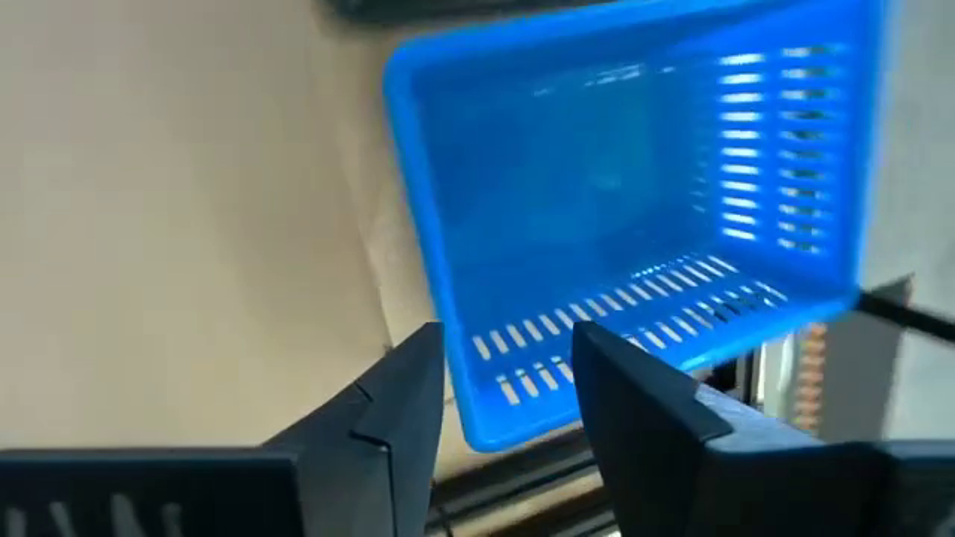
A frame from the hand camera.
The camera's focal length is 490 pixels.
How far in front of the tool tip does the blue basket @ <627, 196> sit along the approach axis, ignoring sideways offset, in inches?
5.5in

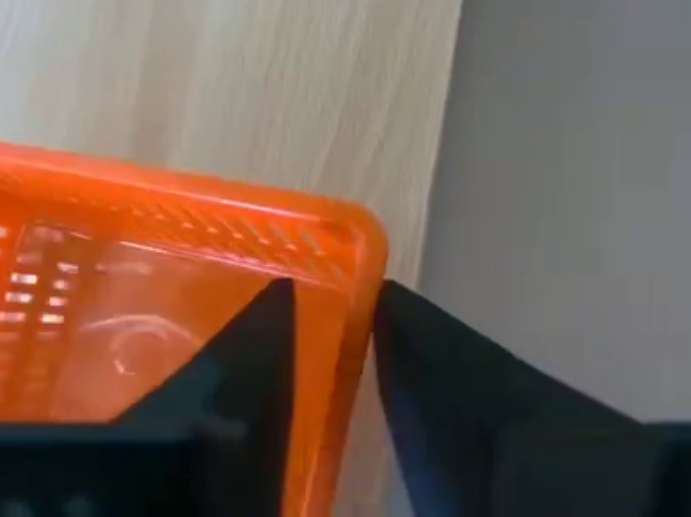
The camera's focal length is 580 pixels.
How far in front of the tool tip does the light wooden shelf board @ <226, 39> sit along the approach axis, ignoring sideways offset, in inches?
4.4in

